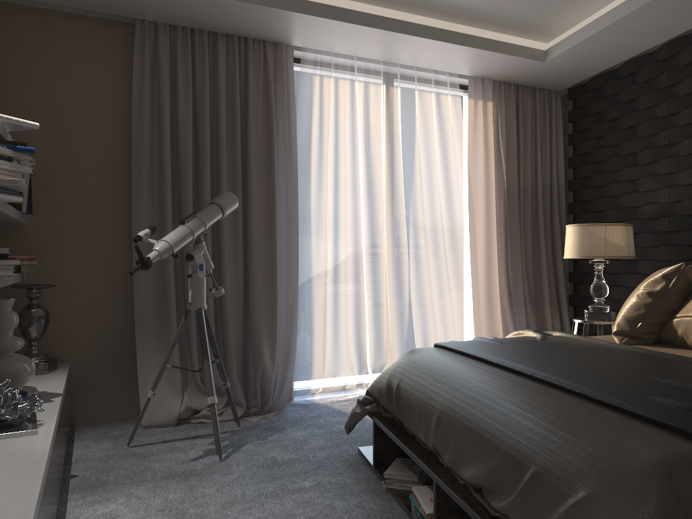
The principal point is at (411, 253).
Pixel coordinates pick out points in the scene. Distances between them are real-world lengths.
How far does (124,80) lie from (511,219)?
3042 mm

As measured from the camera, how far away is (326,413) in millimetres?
3893

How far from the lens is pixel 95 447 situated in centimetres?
320

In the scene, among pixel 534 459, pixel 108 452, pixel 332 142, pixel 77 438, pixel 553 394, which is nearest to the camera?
pixel 534 459

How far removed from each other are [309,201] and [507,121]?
1.88 meters

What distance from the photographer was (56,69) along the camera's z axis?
356 cm

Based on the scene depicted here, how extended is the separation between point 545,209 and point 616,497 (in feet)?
13.3

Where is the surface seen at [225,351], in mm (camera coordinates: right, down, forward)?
(-1185, 621, 3786)

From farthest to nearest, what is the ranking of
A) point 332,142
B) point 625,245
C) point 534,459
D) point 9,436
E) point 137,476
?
point 332,142 > point 625,245 > point 137,476 > point 9,436 > point 534,459

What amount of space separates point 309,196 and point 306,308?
79 cm

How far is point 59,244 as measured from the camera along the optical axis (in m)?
3.56

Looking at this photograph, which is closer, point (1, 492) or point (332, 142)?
point (1, 492)

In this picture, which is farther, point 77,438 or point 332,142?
point 332,142

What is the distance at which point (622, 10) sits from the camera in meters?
3.66

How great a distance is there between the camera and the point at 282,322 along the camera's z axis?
4.02 m

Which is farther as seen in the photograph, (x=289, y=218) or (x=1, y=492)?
(x=289, y=218)

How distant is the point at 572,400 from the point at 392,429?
3.48 ft

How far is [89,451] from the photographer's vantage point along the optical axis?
312 centimetres

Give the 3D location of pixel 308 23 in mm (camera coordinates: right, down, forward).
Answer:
(-649, -1456, 3758)

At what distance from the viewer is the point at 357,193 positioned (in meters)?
4.36

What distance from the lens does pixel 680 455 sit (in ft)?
4.43

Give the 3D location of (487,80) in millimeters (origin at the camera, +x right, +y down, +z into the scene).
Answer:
(633, -1438, 4928)

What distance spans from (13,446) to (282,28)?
285 cm
